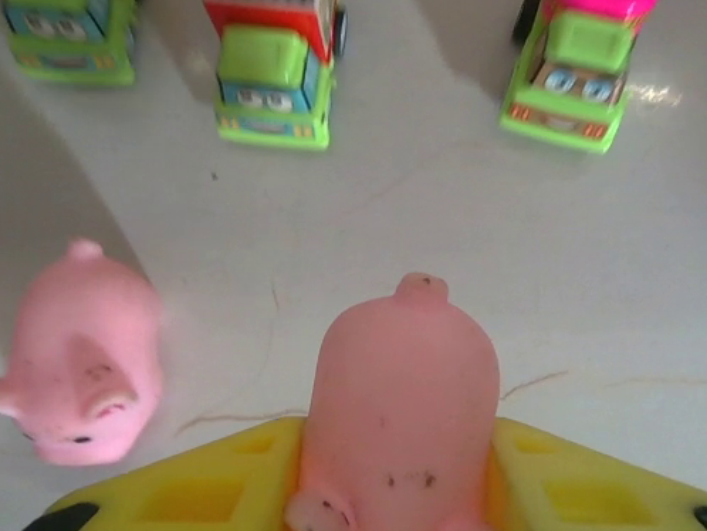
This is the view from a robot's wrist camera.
### Could you figure out which of the point at 63,223 and the pink pig located at 399,435 is farther away?
The point at 63,223

### Between the point at 467,530 and the point at 223,301, which is nearer the lens?
The point at 467,530

### Who's farther from the camera here, the point at 366,520 or the point at 237,335?
The point at 237,335

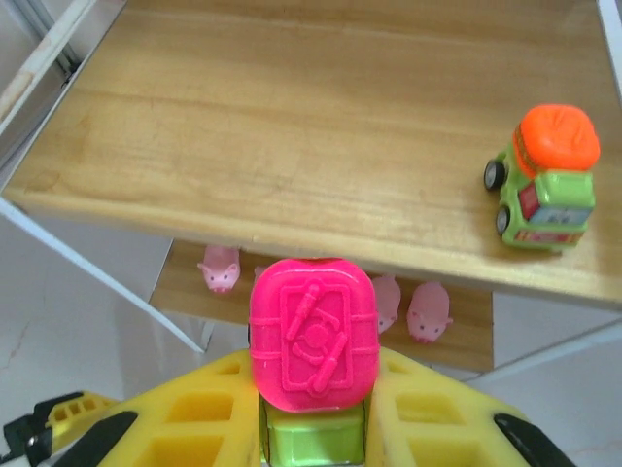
### Could you figure out which of the pink-topped truck located at 314,335 and the shelf located at 291,147 is farther away?
The shelf

### Between the point at 184,322 and the point at 392,147, which is nearer the lens?
The point at 392,147

### Who's farther from the camera here, the point at 406,350 or the point at 198,186?
The point at 406,350

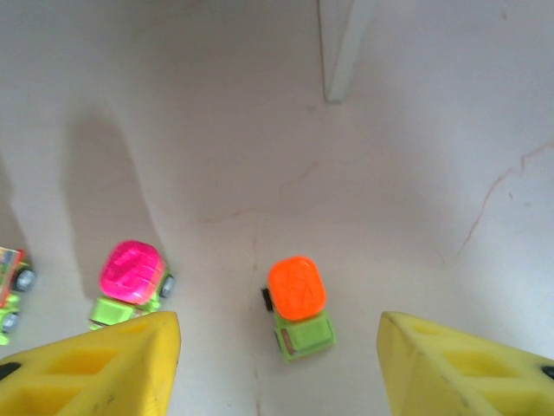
### Could you figure out which of the orange-top truck located at 299,305 and the point at 421,348 is farther away?
The orange-top truck located at 299,305

### Between the pink-top truck located at 132,279 and the point at 24,89, which is nearer the lens?
The pink-top truck located at 132,279

### Who's farther from the camera here, the point at 499,54 or the point at 291,388?
The point at 499,54

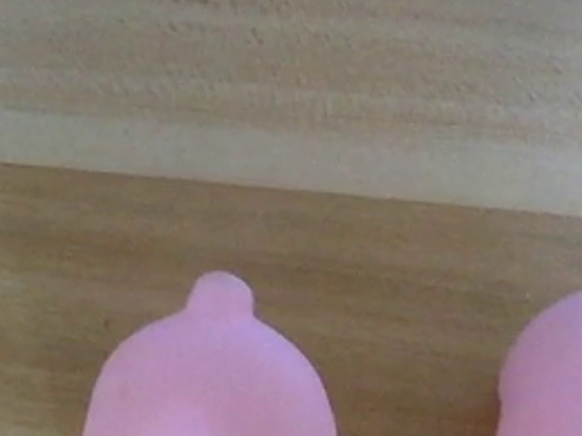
### Could you figure out which of the point at 117,242 and the point at 195,332 is farther away?
The point at 117,242

### Between the point at 10,92 and the point at 63,414, which is nearer the lens?
The point at 63,414

